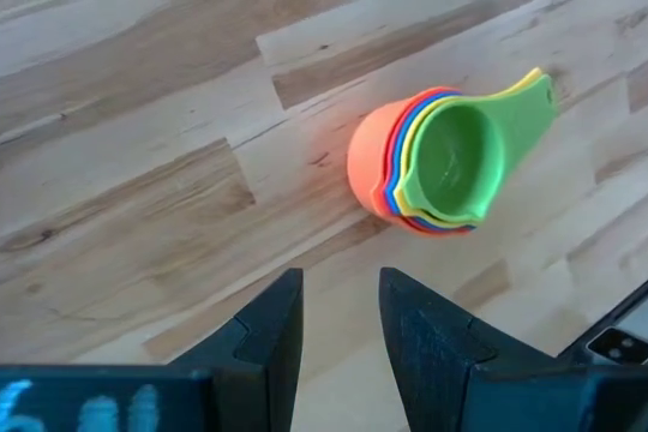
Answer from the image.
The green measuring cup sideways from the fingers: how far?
right by 8.7 cm
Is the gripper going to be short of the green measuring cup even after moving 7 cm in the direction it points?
yes
